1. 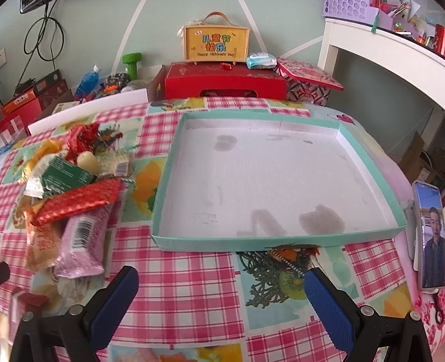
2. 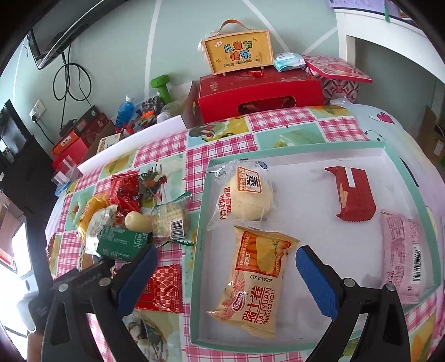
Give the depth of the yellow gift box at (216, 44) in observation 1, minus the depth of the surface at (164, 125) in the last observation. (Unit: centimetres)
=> 17 cm
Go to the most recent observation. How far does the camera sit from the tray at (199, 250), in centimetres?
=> 17 cm
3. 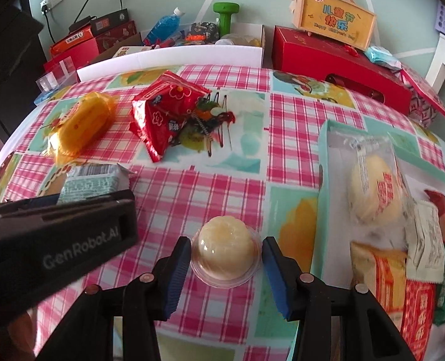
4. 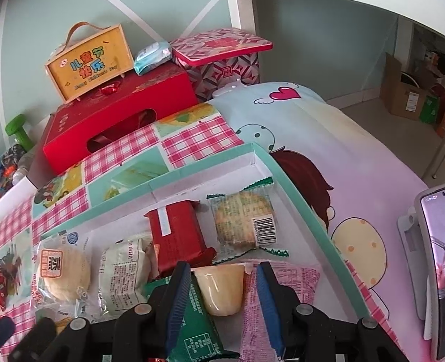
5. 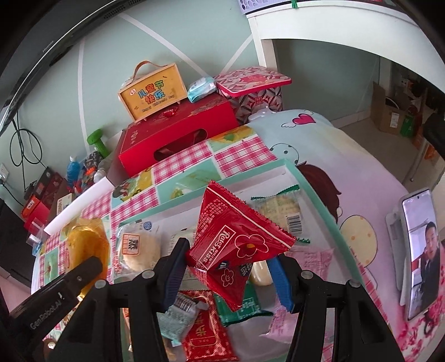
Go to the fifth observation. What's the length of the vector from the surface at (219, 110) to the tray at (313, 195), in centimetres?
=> 34 cm
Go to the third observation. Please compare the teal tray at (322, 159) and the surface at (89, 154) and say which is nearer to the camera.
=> The teal tray at (322, 159)
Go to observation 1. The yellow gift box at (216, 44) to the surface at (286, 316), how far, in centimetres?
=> 69 cm
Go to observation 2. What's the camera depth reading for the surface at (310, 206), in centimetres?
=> 19 cm
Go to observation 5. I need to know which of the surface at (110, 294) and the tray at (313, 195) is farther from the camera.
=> The tray at (313, 195)
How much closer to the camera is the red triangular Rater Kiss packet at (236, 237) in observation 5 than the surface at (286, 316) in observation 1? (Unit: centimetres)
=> 4 cm
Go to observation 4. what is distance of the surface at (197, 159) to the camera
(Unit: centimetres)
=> 28 cm
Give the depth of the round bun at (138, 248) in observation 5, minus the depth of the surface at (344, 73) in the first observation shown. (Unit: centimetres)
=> -50 cm
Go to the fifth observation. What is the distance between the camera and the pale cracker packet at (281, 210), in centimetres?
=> 20 cm
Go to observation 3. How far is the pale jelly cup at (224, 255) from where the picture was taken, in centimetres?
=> 10 cm
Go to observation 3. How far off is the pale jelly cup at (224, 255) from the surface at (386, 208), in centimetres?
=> 10 cm
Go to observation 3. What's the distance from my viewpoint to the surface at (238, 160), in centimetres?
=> 17 cm
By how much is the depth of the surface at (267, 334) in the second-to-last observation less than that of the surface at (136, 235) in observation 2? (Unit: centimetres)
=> 9 cm
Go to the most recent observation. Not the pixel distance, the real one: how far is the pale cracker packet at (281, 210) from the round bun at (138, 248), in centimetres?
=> 19 cm
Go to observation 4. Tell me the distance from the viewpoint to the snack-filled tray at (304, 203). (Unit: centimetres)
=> 18 cm
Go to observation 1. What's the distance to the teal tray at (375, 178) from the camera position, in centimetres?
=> 25 cm
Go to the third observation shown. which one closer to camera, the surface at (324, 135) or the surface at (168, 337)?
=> The surface at (168, 337)
